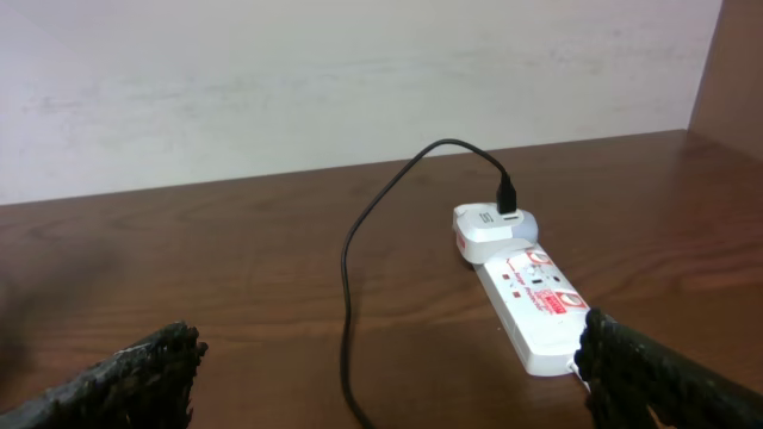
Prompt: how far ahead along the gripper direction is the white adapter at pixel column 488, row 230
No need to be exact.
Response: Roughly 0.23 meters ahead of the tips.

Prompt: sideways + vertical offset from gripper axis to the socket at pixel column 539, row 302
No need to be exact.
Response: Aligning the claw with the socket at pixel column 539, row 302 in the gripper frame takes 0.12 meters right and 0.11 meters down.

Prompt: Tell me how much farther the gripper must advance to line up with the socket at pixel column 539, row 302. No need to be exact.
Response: About 0.17 meters.

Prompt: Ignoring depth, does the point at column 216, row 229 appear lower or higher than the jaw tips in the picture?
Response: The point at column 216, row 229 is higher in the picture.

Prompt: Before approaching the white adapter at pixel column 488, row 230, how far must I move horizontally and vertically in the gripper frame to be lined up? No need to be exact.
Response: Move the gripper 0.09 meters right and 0.08 meters down.

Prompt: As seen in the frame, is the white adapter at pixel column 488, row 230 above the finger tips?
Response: Yes.

